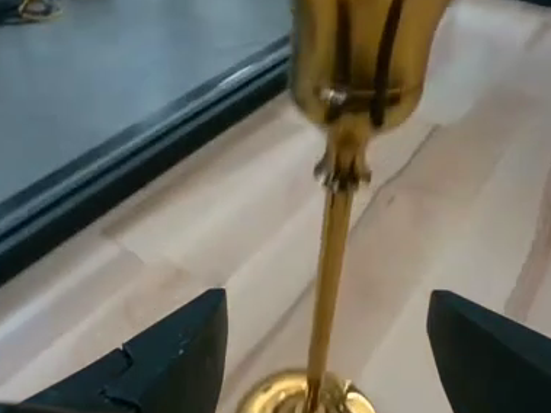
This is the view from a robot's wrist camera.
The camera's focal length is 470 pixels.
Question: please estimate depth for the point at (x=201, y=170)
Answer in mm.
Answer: 332 mm

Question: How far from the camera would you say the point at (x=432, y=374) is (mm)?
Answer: 221 mm

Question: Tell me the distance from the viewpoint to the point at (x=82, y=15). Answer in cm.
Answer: 267.0 cm

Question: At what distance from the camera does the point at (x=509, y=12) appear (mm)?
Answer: 555 mm

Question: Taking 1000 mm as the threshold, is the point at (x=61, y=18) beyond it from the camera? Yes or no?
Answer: Yes

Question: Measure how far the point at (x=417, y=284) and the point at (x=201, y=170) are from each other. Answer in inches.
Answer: 6.5 in

